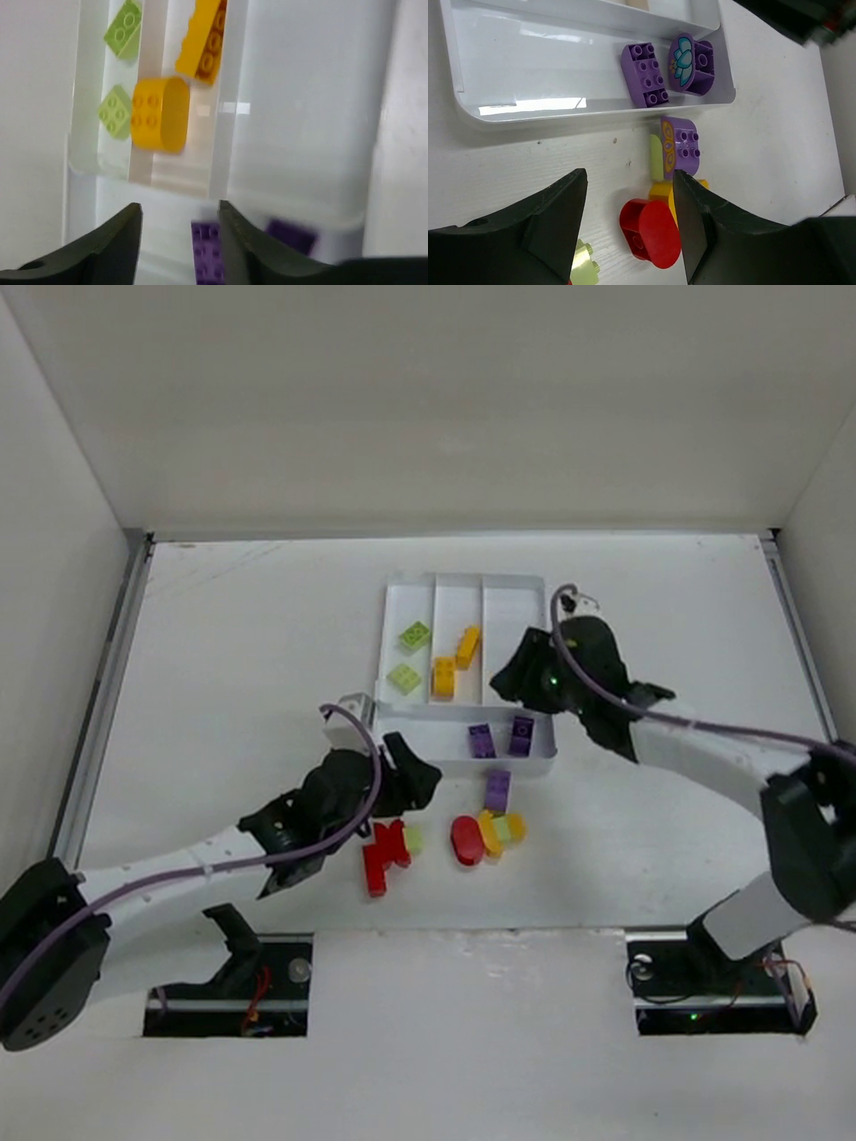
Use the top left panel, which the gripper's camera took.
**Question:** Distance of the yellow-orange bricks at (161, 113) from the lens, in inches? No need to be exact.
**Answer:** It's 9 in away.

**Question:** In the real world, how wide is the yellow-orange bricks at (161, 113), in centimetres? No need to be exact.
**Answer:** Maybe 5 cm.

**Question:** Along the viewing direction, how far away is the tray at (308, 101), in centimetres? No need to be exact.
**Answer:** It's roughly 21 cm from the lens.

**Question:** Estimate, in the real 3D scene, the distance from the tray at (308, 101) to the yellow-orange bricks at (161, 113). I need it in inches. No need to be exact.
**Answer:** Close to 4 in.

